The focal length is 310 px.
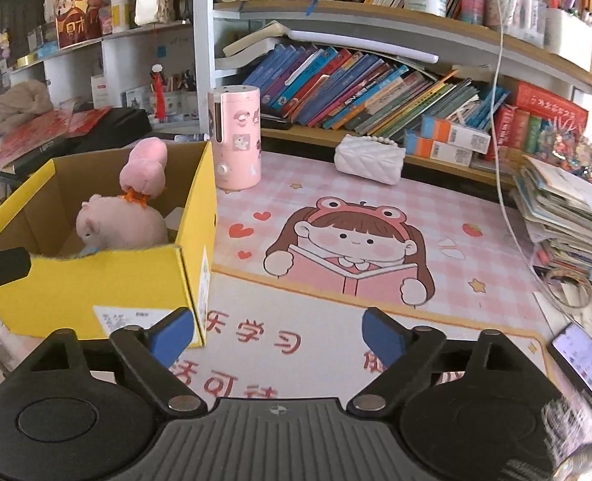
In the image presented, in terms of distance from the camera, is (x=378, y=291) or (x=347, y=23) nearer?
(x=378, y=291)

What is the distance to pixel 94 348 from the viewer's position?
2.93 inches

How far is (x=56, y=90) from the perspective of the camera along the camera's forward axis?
0.848 m

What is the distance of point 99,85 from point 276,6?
2.200 feet

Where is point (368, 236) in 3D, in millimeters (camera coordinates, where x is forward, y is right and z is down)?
(416, 98, -5)

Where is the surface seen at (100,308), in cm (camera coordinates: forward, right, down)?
(21.8, -15.9, 5.7)

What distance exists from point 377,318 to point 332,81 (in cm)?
61.5

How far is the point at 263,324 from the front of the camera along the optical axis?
0.290m

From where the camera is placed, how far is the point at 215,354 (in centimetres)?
25.9

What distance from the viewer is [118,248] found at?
0.950 feet

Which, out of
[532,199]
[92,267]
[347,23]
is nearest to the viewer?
[92,267]

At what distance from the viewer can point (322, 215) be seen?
45.2 centimetres

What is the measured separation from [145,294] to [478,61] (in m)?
0.771

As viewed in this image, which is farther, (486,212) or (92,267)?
(486,212)

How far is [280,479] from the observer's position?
0.126 feet

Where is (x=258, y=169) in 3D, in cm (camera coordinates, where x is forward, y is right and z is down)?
(50.7, -6.1, -11.6)

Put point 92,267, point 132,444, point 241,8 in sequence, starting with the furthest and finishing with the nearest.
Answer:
point 241,8 → point 92,267 → point 132,444

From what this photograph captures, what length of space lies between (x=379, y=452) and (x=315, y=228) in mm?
387

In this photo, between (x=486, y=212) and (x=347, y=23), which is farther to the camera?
(x=347, y=23)

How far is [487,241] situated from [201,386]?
1.440 feet

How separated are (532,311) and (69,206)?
0.642 metres

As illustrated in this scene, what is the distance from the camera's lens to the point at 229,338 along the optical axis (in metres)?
0.274

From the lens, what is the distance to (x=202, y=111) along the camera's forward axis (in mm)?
644
